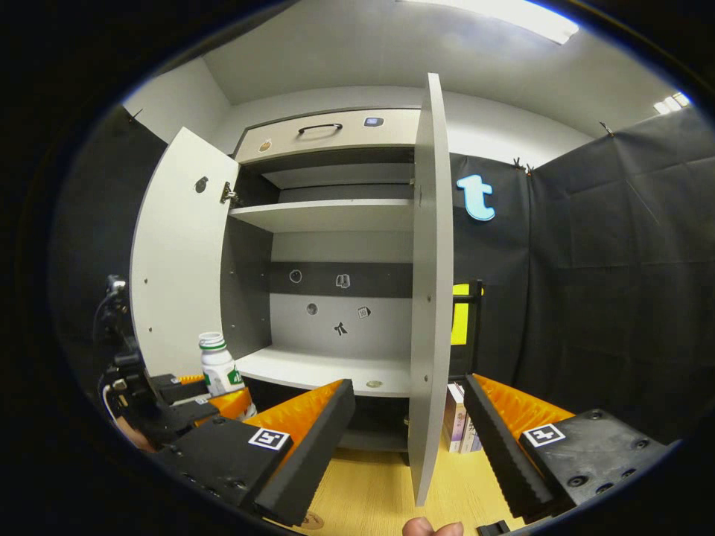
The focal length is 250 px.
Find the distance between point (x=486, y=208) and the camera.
104.9 cm
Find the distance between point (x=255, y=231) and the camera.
71.9 cm
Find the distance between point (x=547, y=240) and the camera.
88.5 cm
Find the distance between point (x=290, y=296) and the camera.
82.1 cm
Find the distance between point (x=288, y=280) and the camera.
82.7 cm
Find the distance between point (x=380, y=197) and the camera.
79.0 cm
